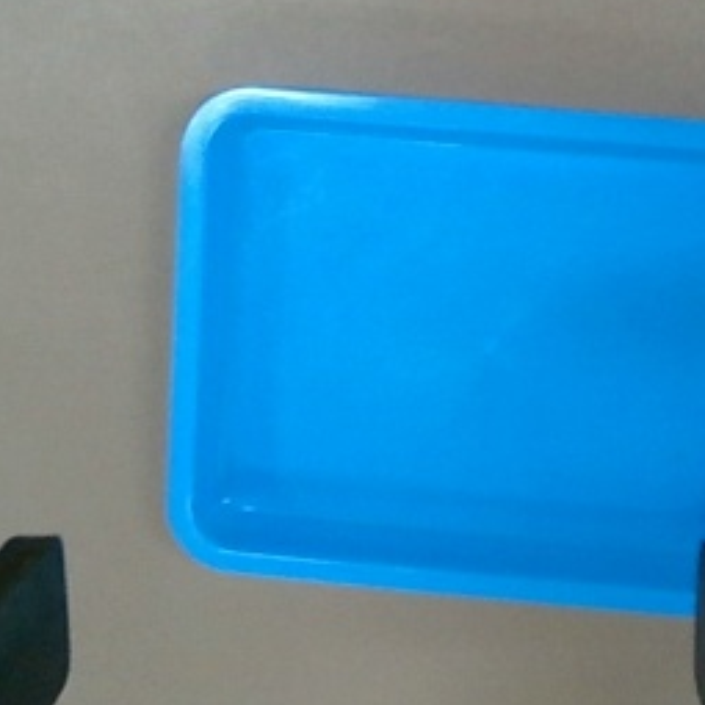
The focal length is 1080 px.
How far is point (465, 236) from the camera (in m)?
0.579
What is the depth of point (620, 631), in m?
0.607
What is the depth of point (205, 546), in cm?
57.7
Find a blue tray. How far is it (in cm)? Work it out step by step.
Pixel: (499, 344)
Edge pixels: (474, 591), (513, 109)
Span in the image = √((513 − 474)² + (591 − 109)²) = 484 px
Actual span ≈ 26.0 cm
Depth = focal length × actual span / span in the image = 1080 × 26.0 / 484 = 58.0 cm
